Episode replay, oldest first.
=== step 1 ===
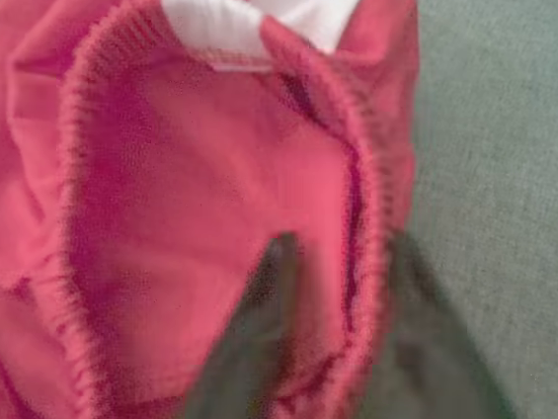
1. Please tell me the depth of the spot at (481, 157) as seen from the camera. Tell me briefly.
The depth of the spot at (481, 157) is 16.8 cm.
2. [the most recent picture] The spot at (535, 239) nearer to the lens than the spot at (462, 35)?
Yes.
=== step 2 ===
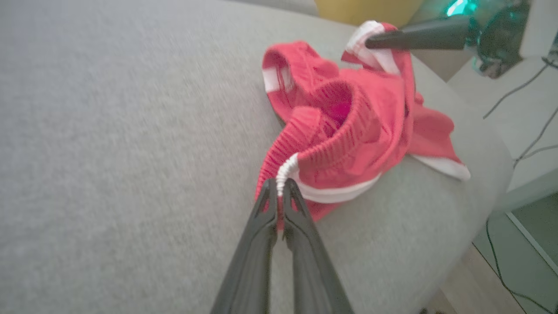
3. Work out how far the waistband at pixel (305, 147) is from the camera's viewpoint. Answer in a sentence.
As far as I can tell, the waistband at pixel (305, 147) is 11.4 cm from the camera.
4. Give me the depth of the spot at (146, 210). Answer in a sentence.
From where the picture was taken, the spot at (146, 210) is about 11.7 cm away.
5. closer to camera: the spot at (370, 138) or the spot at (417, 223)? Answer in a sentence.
From the camera's viewpoint, the closer of the spot at (370, 138) and the spot at (417, 223) is the spot at (370, 138).
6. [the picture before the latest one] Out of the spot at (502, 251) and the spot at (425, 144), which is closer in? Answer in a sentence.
Depth-wise, of the spot at (502, 251) and the spot at (425, 144), the nearer is the spot at (502, 251).
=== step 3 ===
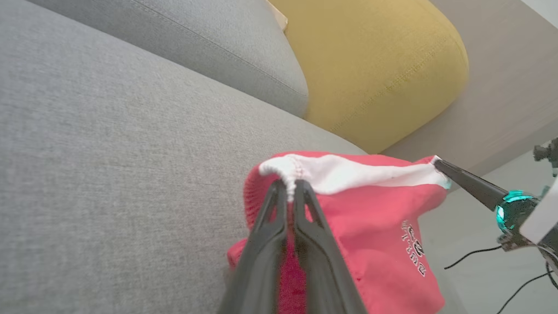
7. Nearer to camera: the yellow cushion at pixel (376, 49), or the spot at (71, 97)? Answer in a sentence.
Of the yellow cushion at pixel (376, 49) and the spot at (71, 97), the camera is closer to the spot at (71, 97).
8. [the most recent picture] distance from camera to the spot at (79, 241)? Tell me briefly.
The spot at (79, 241) sits 11.0 cm from the camera.
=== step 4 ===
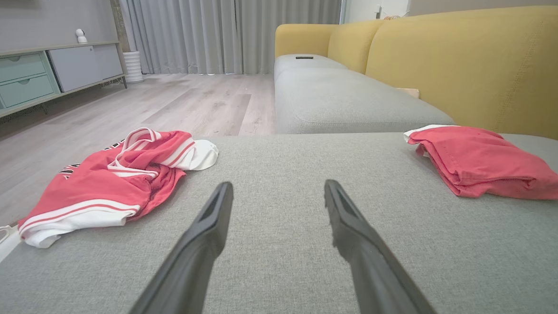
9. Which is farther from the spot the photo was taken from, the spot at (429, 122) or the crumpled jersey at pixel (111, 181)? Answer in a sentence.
Checking the spot at (429, 122) against the crumpled jersey at pixel (111, 181), the farther from the camera turns out to be the spot at (429, 122).
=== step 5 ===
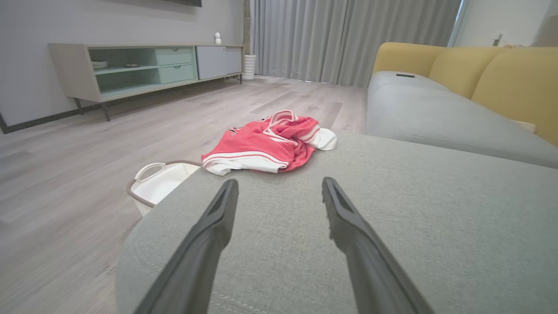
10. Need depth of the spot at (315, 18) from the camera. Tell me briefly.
The depth at the spot at (315, 18) is 343.2 cm.
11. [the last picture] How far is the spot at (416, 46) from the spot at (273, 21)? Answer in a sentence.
A straight line from the spot at (416, 46) to the spot at (273, 21) would be 238.2 cm long.
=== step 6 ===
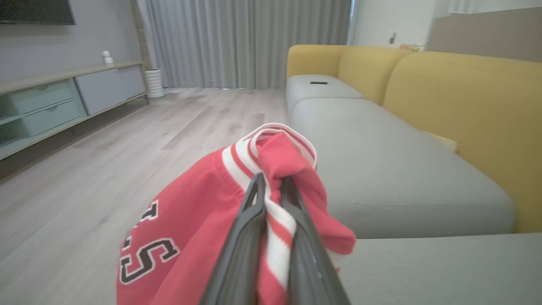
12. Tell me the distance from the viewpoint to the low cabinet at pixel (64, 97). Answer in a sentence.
In this image, the depth of the low cabinet at pixel (64, 97) is roughly 151.5 cm.
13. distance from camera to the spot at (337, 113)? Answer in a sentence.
The range from the camera to the spot at (337, 113) is 110.1 cm.
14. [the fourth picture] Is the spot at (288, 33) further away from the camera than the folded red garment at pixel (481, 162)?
Yes.
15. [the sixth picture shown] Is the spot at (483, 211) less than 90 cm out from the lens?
Yes.
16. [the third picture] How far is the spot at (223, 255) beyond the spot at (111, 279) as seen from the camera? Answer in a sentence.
The difference in camera distance, the spot at (223, 255) minus the spot at (111, 279), is 4.3 cm.
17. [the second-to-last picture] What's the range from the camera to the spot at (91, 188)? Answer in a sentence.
The photo places the spot at (91, 188) at a depth of 87.2 cm.
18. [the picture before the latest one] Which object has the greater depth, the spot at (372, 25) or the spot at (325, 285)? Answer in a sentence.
Between the spot at (372, 25) and the spot at (325, 285), the greater distance from the camera belongs to the spot at (372, 25).
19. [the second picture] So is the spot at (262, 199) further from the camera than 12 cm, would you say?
No.
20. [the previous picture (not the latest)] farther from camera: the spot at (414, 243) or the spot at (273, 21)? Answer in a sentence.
When the spot at (414, 243) and the spot at (273, 21) are compared by camera distance, the farther is the spot at (273, 21).
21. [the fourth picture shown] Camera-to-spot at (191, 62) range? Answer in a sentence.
The estimated depth of the spot at (191, 62) from the camera is 372.6 cm.
